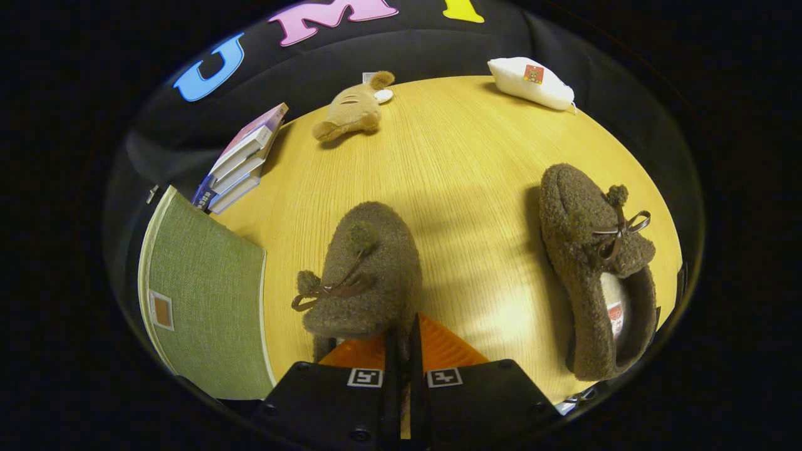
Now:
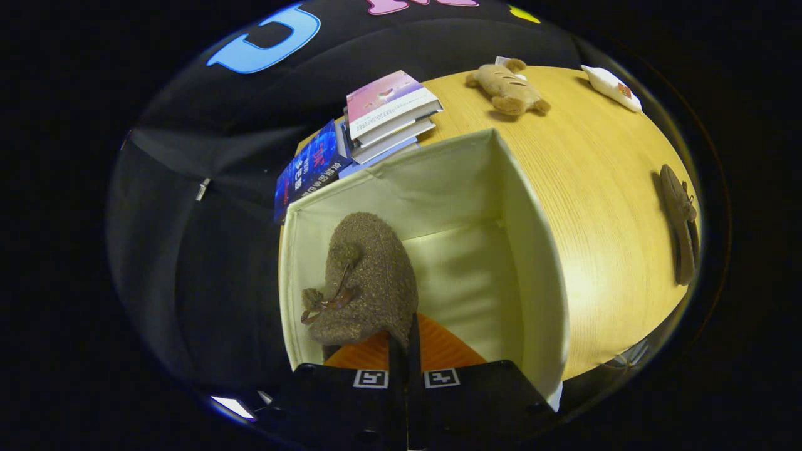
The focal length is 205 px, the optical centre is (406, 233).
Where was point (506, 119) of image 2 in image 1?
[328, 146]
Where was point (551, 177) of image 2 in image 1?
[321, 207]
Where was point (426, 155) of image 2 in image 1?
[178, 201]
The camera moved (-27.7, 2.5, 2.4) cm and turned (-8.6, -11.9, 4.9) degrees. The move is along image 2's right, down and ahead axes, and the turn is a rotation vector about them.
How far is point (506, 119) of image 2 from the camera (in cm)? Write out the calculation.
Same point in image 1: (328, 146)
Lens distortion: too large to triangulate
Estimated depth: about 29.8 cm
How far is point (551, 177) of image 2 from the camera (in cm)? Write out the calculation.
Same point in image 1: (321, 207)
Lens distortion: too large to triangulate
Estimated depth: about 23.9 cm
